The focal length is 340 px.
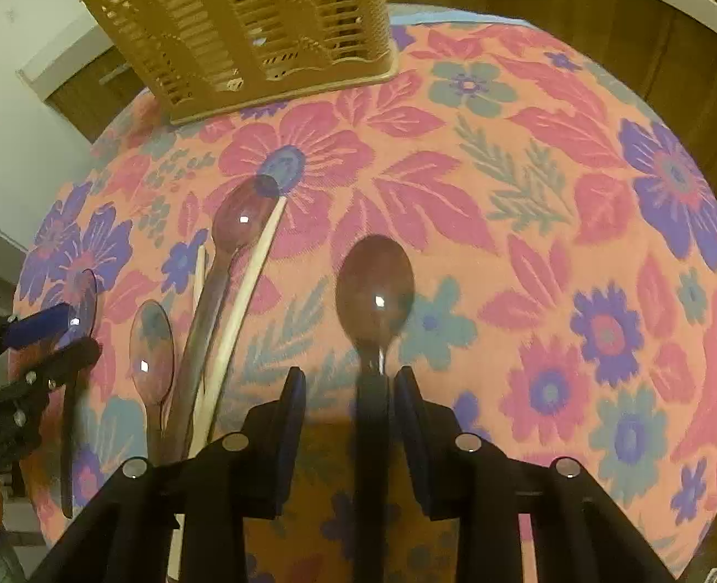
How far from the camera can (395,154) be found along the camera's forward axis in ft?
0.551

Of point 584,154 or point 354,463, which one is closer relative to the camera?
point 354,463

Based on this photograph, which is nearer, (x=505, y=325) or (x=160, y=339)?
(x=505, y=325)

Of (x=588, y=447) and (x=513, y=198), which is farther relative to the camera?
(x=513, y=198)

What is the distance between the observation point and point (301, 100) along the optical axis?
20.1 cm

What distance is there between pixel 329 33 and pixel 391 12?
149 mm

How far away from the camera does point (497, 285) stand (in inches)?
5.28

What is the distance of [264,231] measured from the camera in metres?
0.159

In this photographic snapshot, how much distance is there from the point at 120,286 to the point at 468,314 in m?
0.197

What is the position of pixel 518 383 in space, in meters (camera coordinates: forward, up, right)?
(0.119, -0.036, 0.063)

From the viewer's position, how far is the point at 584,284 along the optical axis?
127 mm

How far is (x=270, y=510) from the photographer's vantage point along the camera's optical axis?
6.1cm

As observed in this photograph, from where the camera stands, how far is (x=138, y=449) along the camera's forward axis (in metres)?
0.133

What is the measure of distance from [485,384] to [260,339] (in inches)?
3.80

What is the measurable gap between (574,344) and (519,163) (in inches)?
3.78

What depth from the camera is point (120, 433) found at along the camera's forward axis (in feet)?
0.453

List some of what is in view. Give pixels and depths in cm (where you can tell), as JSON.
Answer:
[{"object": "purple spoon", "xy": [243, 215], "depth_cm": 17.0}, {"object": "small clear spoon", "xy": [152, 347]}, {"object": "dark spoon", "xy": [375, 292], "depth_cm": 13.4}]

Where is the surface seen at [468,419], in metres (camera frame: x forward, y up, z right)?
(0.118, -0.049, 0.042)
